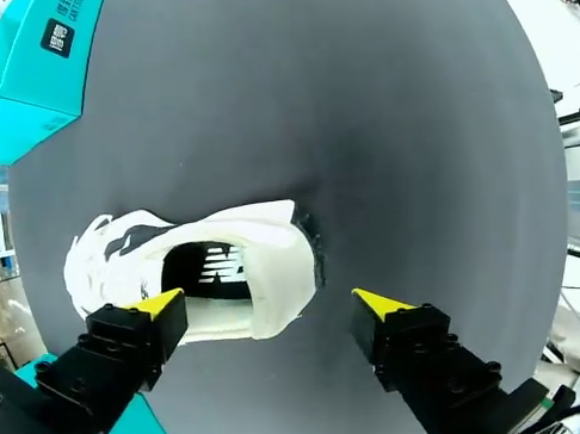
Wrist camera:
[INFO] distance from camera to the spot at (x=94, y=79): 22.7 centimeters
[INFO] the spot at (x=382, y=228) distance from viewpoint: 21.5 centimeters
[INFO] the spot at (x=254, y=70) depth estimate: 21.1 centimeters
[INFO] distance camera to the spot at (x=217, y=364): 24.7 centimeters
